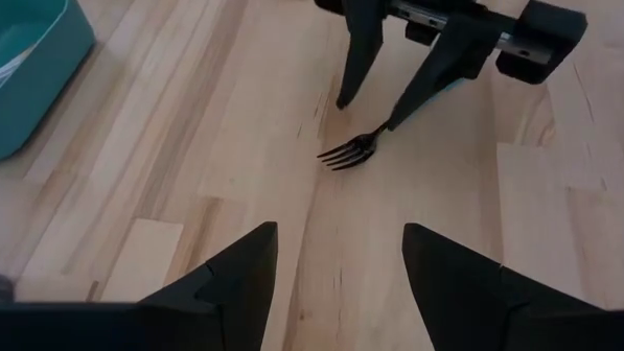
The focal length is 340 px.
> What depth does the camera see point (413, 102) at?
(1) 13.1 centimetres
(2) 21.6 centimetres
2
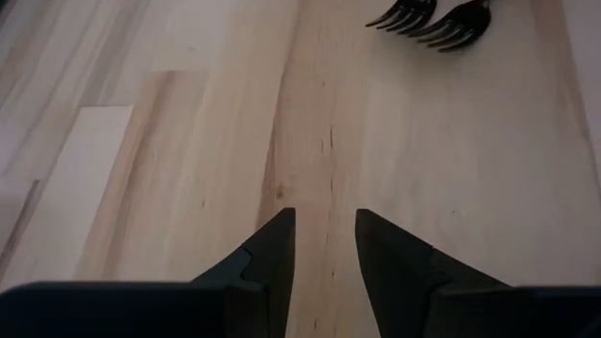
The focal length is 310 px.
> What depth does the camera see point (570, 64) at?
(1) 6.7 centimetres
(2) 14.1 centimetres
2
